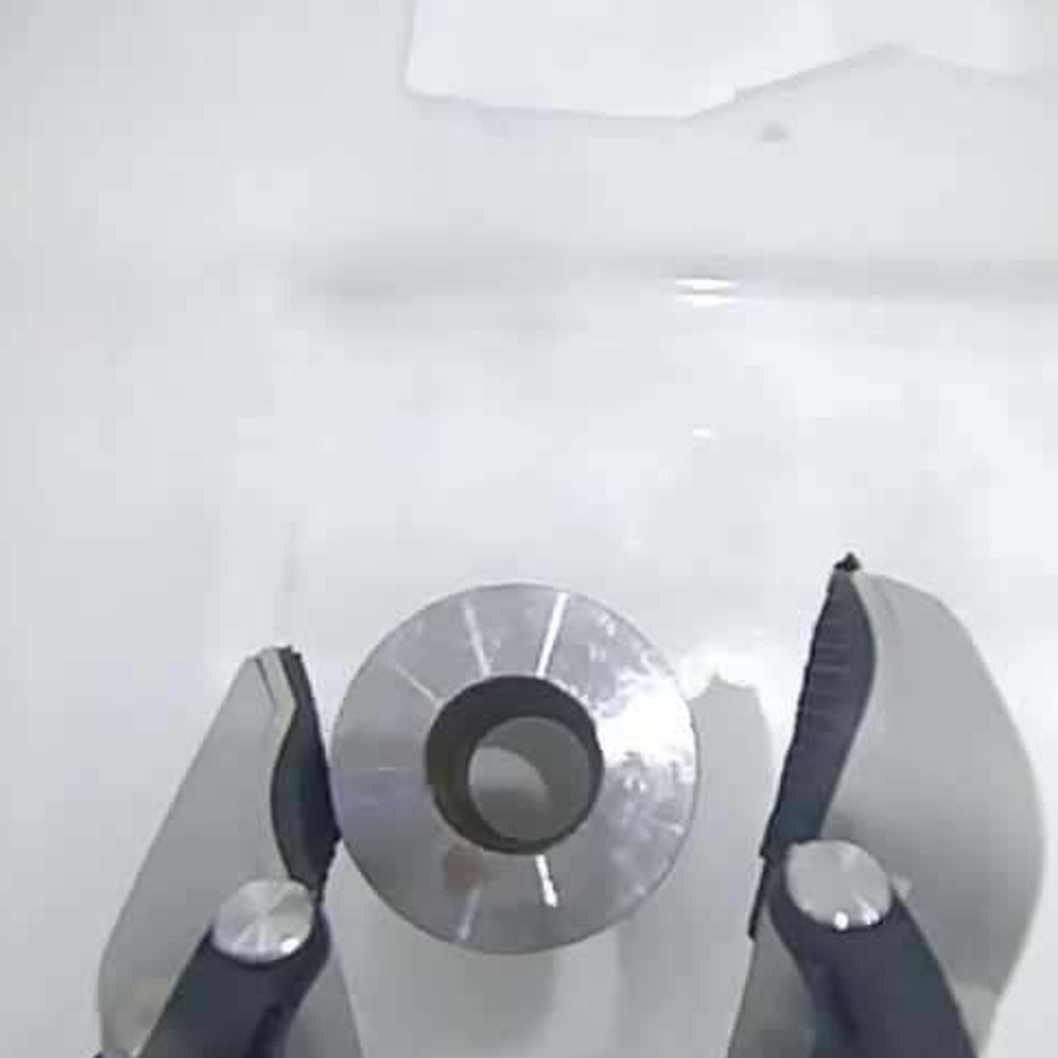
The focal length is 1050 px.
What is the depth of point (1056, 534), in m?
0.162
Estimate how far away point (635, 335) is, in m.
0.164
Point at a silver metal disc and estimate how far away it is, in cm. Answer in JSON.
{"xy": [510, 748], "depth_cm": 10.9}
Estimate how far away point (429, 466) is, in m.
0.162
